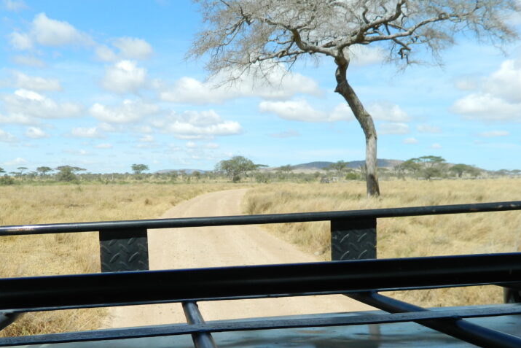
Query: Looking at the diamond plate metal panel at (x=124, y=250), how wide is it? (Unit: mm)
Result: I'd say 97 mm.
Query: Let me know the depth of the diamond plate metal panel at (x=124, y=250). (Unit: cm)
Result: That's 206.7 cm.
